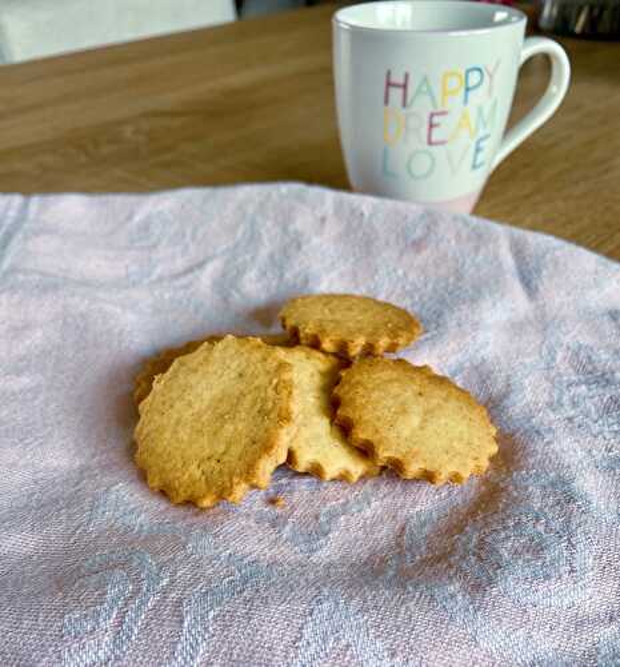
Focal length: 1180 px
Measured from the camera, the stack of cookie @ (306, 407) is 0.40 m away.
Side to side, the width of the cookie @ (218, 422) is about 0.06 m.
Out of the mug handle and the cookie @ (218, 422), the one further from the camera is the mug handle.
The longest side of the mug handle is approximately 0.06 m.
